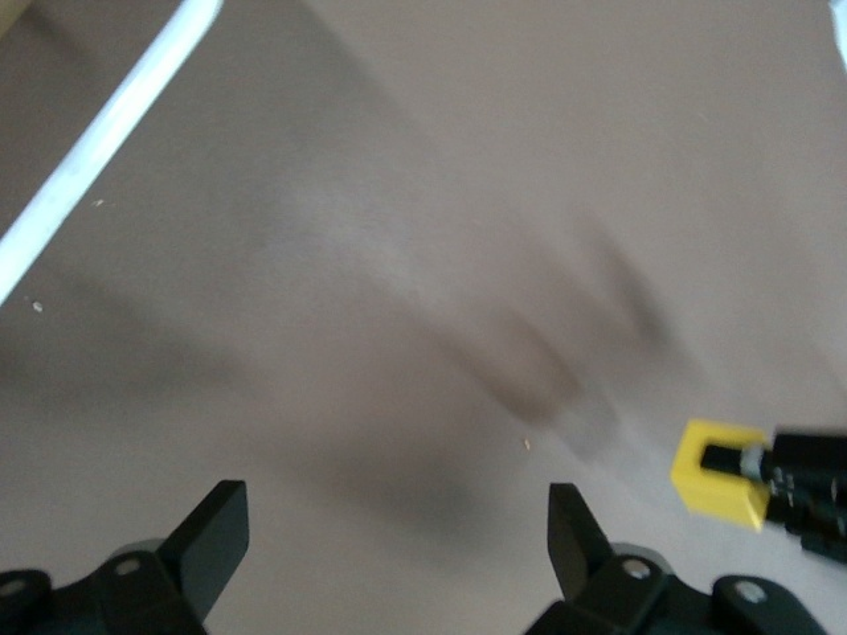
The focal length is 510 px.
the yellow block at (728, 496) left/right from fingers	18.8 centimetres to the right
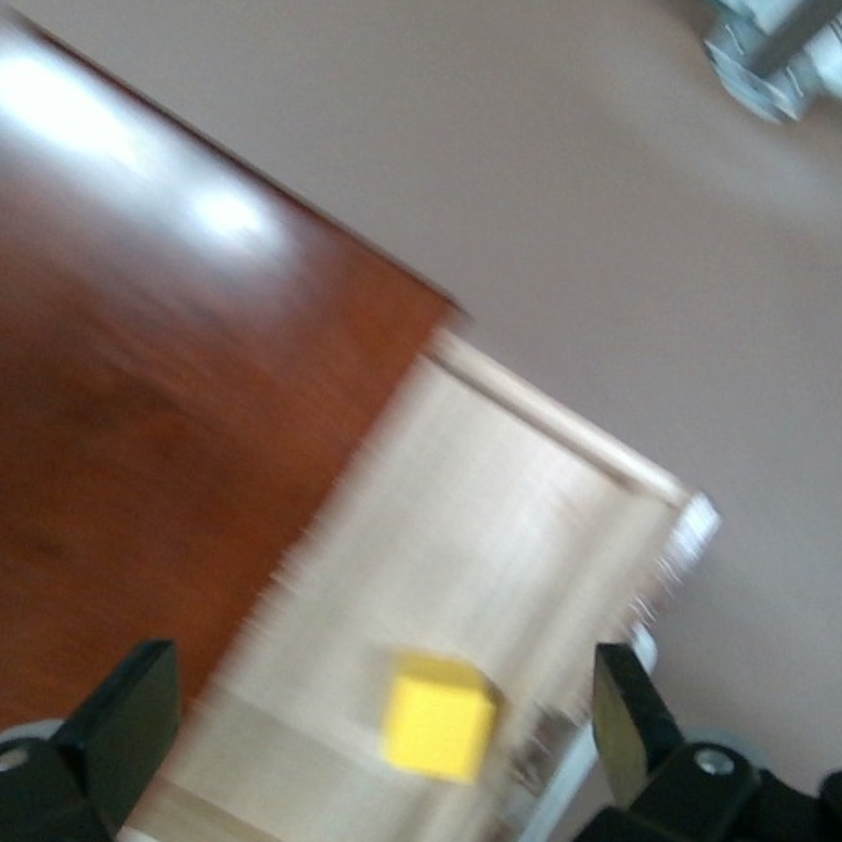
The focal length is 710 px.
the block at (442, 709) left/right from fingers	1.8 centimetres to the right
